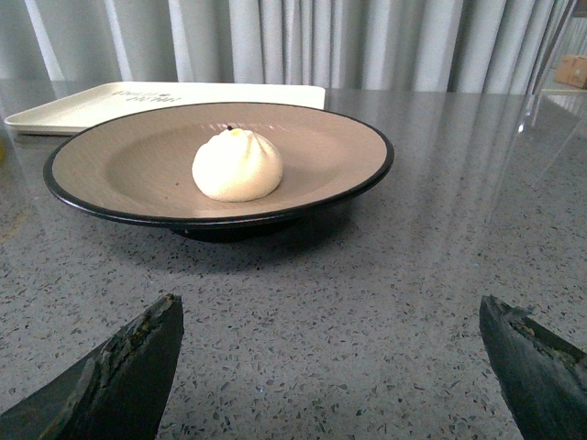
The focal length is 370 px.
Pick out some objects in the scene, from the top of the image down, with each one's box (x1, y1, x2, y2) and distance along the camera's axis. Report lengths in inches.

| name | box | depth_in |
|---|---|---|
| white curtain | [0, 0, 569, 94] | 25.3 |
| white tray | [5, 82, 326, 135] | 19.5 |
| brown bowl | [44, 103, 393, 232] | 10.4 |
| white steamed bun | [193, 128, 283, 202] | 8.6 |

